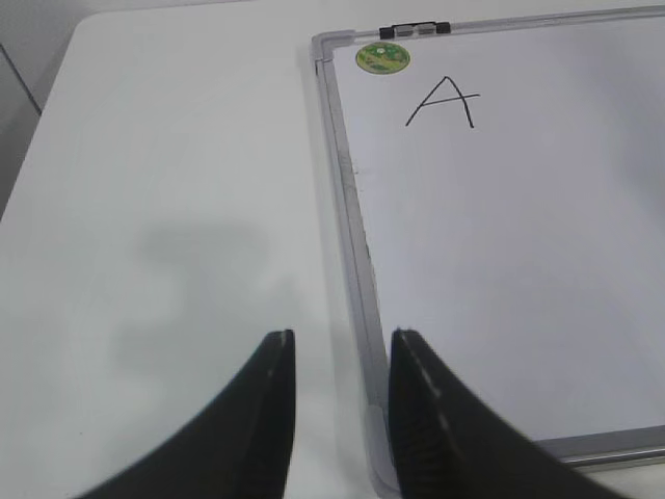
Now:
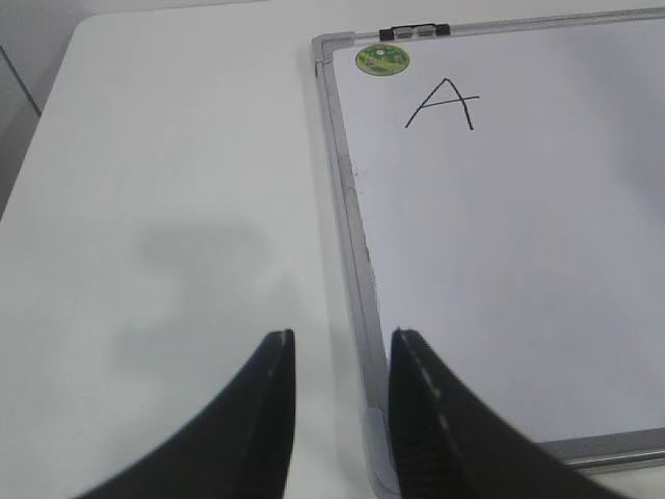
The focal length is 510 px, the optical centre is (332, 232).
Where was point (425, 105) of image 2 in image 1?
[425, 103]
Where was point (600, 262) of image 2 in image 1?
[599, 260]
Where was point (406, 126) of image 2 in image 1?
[407, 124]
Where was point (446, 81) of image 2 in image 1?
[446, 79]
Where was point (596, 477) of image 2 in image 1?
[593, 475]
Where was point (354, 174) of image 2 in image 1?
[355, 172]
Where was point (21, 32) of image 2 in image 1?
[21, 31]
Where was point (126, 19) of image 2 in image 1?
[126, 17]
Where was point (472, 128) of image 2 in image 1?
[472, 126]
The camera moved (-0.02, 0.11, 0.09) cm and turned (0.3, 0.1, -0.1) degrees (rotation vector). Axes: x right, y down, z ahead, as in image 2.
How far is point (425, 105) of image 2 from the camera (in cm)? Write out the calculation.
Match in image 1: (425, 103)
Lens distortion: small
With the camera's turn undone = (425, 103) rotated by (-0.3, -0.1, 0.1) degrees = (424, 106)
Disparity in x = 424 - 425 = -1 px, too small to triangulate
Depth ~ 48.5 cm
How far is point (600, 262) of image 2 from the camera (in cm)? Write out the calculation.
Match in image 1: (599, 260)
Lens distortion: small
With the camera's turn undone = (599, 260) rotated by (-0.3, -0.1, 0.1) degrees = (598, 263)
Disparity in x = 598 - 600 = -2 px, too small to triangulate
Depth ~ 37.1 cm
